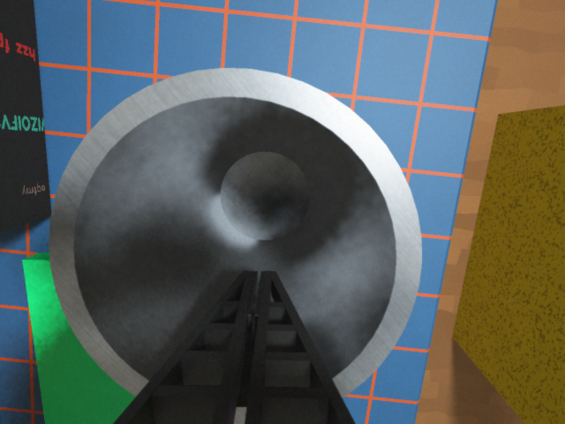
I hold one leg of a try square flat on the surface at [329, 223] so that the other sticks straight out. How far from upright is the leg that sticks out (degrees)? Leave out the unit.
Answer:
82
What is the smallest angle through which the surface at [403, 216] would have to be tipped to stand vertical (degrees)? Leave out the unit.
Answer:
90
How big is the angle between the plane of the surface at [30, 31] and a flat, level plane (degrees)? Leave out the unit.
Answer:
90
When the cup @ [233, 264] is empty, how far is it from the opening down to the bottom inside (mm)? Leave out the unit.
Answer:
93
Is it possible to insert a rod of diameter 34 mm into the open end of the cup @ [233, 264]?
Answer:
yes
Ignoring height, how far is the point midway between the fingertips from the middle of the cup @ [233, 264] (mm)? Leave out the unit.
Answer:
17
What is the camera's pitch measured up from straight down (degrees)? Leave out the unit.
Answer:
11
